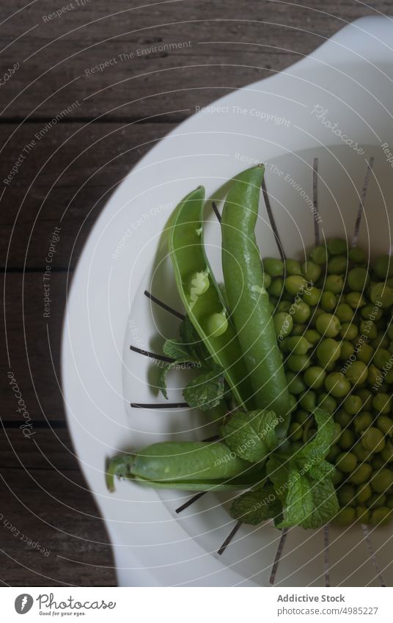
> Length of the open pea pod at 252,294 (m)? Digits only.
0.08
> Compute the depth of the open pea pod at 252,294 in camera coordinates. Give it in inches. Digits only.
10
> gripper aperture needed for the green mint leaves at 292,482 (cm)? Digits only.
4
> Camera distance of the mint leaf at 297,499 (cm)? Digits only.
23
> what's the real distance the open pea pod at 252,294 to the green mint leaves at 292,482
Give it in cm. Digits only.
6
